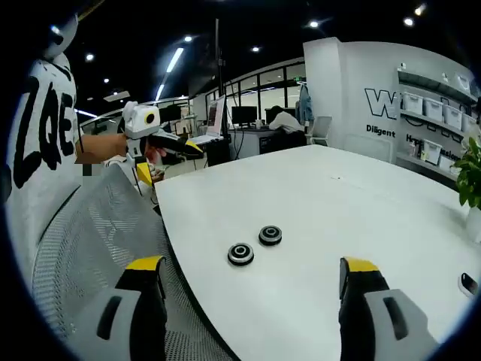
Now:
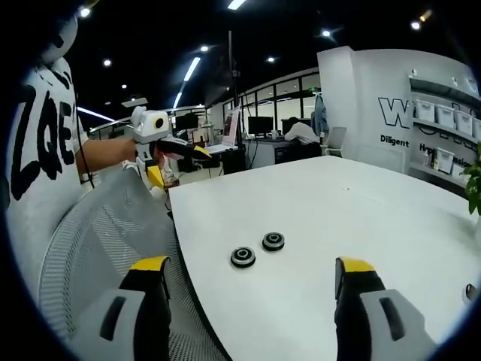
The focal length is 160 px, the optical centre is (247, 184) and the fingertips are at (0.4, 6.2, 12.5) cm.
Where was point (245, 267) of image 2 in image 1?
[243, 264]
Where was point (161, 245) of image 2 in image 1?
[152, 243]
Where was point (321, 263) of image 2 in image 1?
[320, 257]
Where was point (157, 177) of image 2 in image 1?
[145, 173]
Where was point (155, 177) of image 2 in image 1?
[143, 173]
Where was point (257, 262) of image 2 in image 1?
[255, 259]
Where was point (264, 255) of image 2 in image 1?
[262, 250]
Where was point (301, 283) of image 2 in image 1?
[303, 279]
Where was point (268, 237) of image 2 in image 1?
[265, 231]
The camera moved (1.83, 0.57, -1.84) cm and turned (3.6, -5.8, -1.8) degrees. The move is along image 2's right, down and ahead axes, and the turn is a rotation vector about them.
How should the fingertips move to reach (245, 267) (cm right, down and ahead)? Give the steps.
Same point in image 1: (243, 264)
Lens distortion: small
Corrected for the turn = (243, 264) rotated by (-3.6, 5.8, 1.8) degrees = (257, 277)
Parallax in x = 257 - 245 = 12 px
Pixels from centre = 257 - 247 = 10 px
Depth = (focal length × move right - pixels from centre × move ahead) / parallax = (160 × 1.83 - 10 × (-1.84)) / 12 = (292.8 - (-18.4)) / 12 = 311.2 / 12 = 25.9 cm
Right of the camera ≈ -0.3 cm
Down from the camera ≈ 14.7 cm
Offset = (right, down, depth) - fingertips = (-0.3, 14.7, 25.9) - (0.4, 6.2, 12.5) = (-0.7, 8.5, 13.4) cm
Between the fingers? no
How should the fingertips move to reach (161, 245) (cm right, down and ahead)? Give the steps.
Same point in image 1: (152, 243)
Lens distortion: too large to triangulate
Depth ≈ 29.0 cm
Right of the camera ≈ -18.3 cm
Down from the camera ≈ 13.1 cm
Offset = (right, down, depth) - fingertips = (-18.3, 13.1, 29.0) - (0.4, 6.2, 12.5) = (-18.7, 6.9, 16.5) cm
Between the fingers? no
